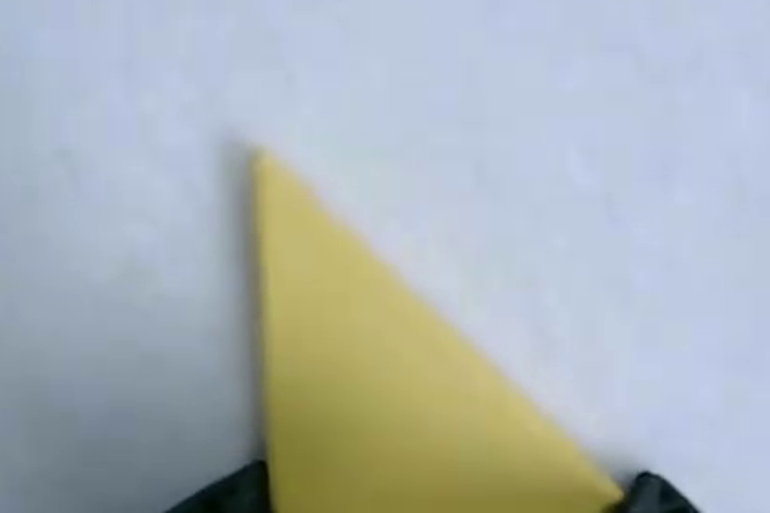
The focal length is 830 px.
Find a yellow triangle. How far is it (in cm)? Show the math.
Pixel: (431, 497)
Endpoints: (271, 473), (582, 456)
Size in pixels = √((582 - 271)² + (473 - 456)²) = 311 px
True size ≈ 4.9 cm
Distance = focal length × true size / size in pixels = 830 × 4.9 / 311 = 13.1 cm
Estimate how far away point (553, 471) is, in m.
0.129
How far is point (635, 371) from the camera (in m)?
0.130
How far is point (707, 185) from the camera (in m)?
0.119
